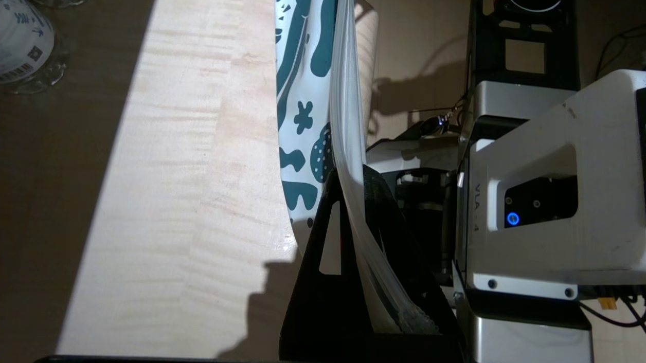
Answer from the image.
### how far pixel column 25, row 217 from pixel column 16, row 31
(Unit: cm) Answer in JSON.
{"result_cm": 13.4}

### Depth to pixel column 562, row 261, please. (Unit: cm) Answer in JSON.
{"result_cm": 25.7}

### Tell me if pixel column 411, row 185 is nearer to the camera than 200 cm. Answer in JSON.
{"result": true}

